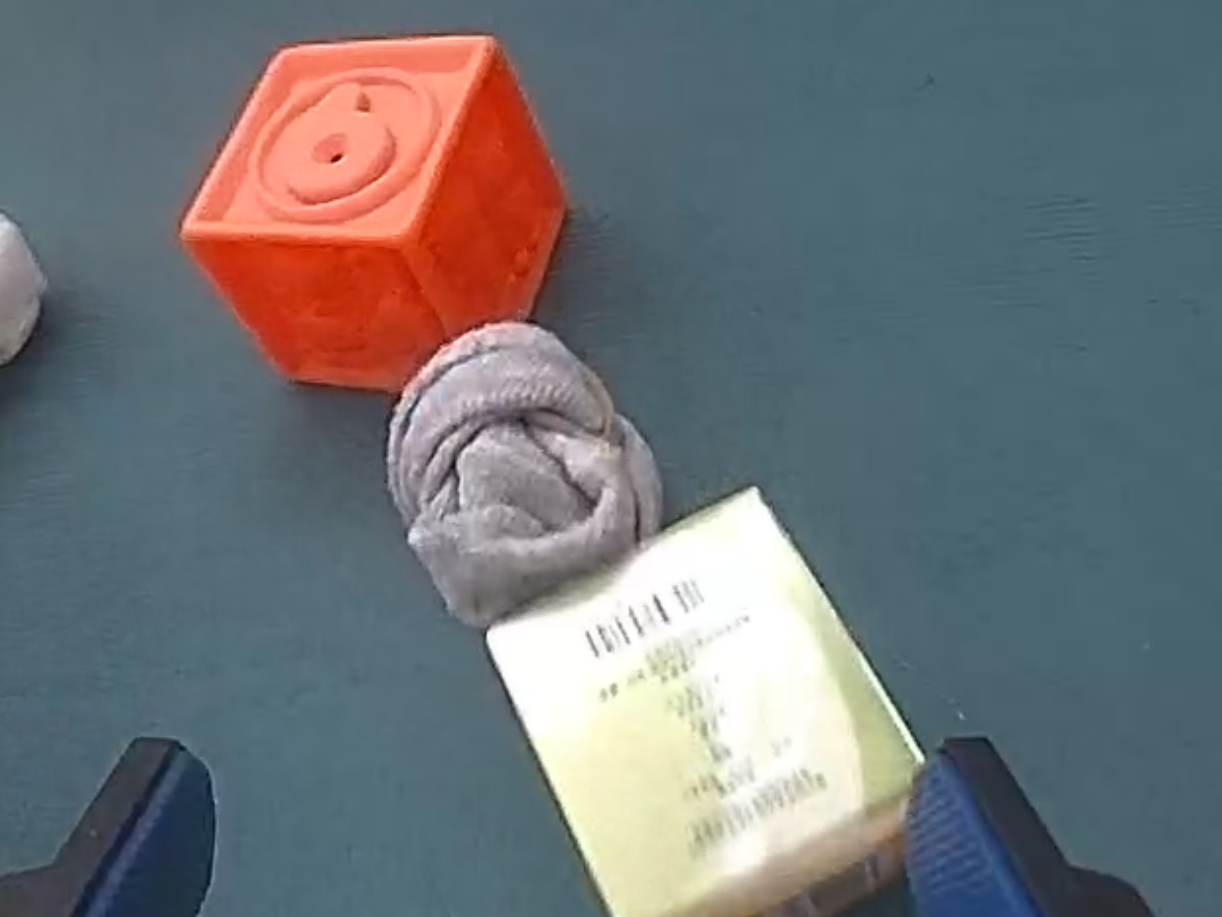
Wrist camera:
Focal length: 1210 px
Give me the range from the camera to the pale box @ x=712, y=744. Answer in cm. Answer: Approximately 15.4 cm.
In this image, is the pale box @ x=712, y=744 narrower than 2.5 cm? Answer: No.
